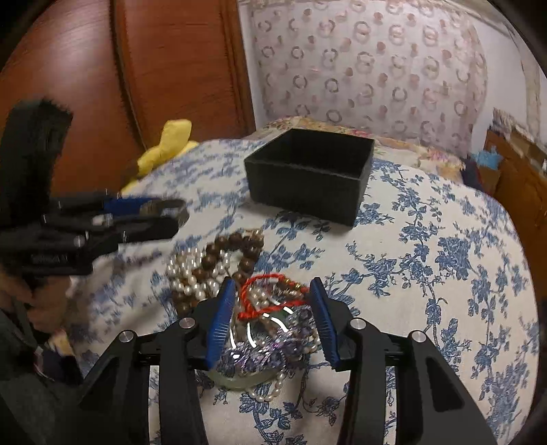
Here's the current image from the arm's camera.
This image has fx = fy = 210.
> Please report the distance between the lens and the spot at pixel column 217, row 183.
I'd say 309 mm.
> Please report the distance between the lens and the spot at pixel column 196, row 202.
I'd say 277 mm.
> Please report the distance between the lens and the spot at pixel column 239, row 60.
I'd say 1024 mm.
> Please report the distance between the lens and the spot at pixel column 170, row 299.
I'd say 168 mm.
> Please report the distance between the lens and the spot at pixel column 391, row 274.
I'd say 162 mm.
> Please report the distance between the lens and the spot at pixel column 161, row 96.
I'd say 711 mm.
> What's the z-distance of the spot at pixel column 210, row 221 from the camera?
The spot at pixel column 210, row 221 sits about 242 mm away.
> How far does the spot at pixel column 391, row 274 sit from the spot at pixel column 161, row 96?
Approximately 1039 mm.
